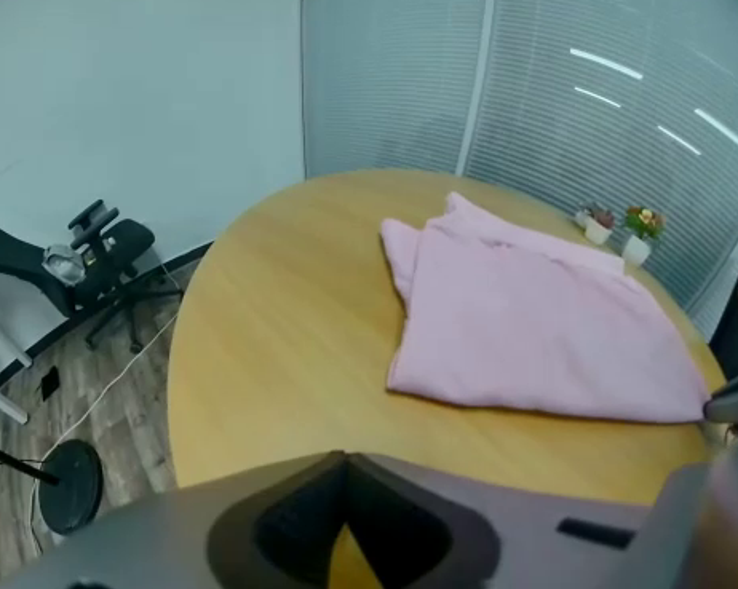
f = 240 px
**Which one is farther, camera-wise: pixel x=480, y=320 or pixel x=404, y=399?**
Pixel x=480, y=320

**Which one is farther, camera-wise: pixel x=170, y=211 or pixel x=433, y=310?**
Pixel x=170, y=211

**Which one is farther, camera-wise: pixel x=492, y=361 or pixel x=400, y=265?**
Pixel x=400, y=265

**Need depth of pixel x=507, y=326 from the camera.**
Approximately 18.9 cm

